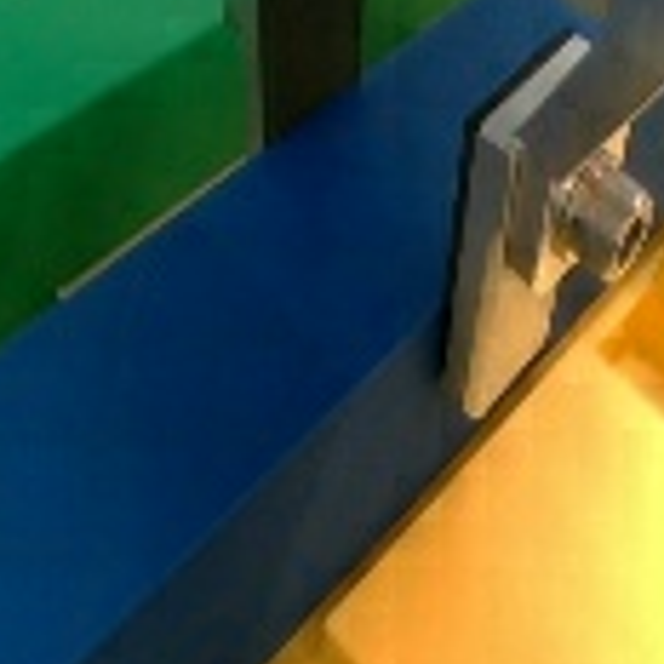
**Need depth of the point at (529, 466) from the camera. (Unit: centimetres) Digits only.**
15.6

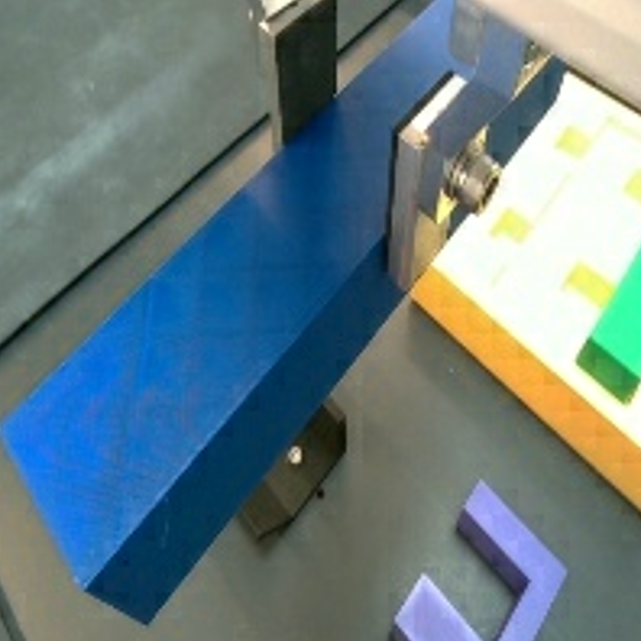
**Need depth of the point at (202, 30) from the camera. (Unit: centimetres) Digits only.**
52.0

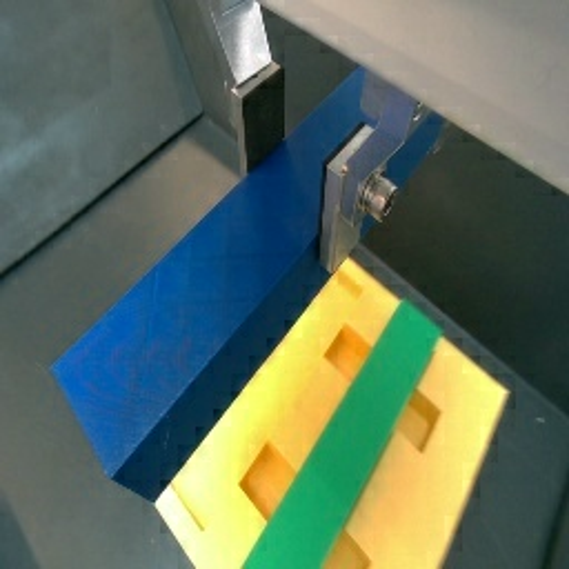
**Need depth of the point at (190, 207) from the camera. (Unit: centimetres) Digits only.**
43.9

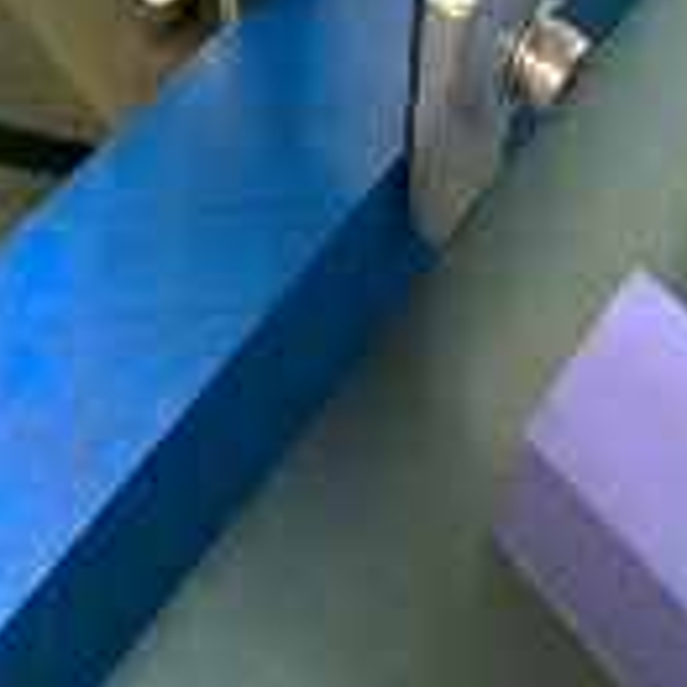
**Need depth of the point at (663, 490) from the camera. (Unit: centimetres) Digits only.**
11.7

